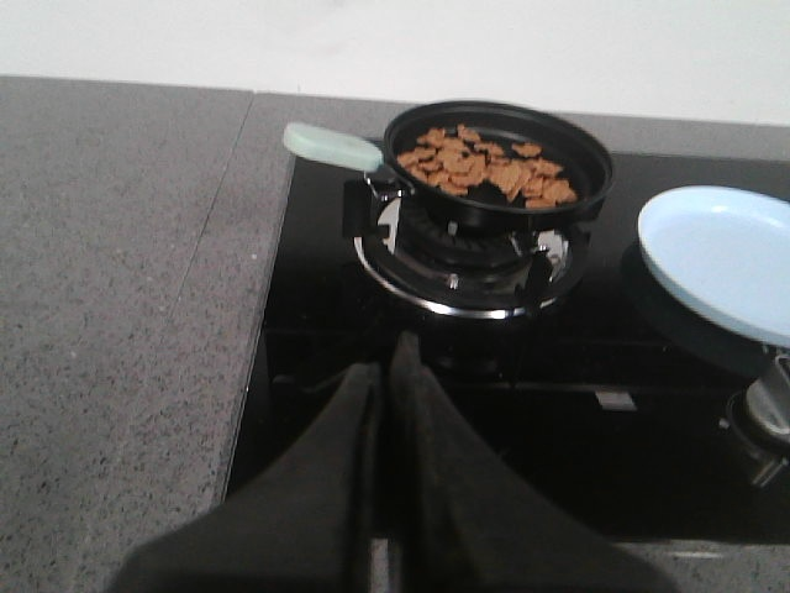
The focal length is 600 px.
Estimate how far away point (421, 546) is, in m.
0.078
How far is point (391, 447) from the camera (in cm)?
11.3
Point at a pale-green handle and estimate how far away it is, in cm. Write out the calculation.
Pixel: (314, 142)
Edges: (284, 136), (381, 160)
Apparent size = sqrt((381 - 284)**2 + (160 - 136)**2) = 100 px
True size ~ 6.2 cm
Distance from the camera = focal length * true size / apparent size = 600 * 6.2 / 100 = 37.2 cm
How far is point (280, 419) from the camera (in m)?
0.348
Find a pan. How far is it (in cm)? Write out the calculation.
Pixel: (484, 209)
Edges: (285, 133), (608, 186)
Apparent size = sqrt((608 - 285)**2 + (186 - 133)**2) = 327 px
True size ~ 21.9 cm
Distance from the camera = focal length * true size / apparent size = 600 * 21.9 / 327 = 40.2 cm
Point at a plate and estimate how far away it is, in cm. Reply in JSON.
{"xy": [714, 241], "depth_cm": 50.8}
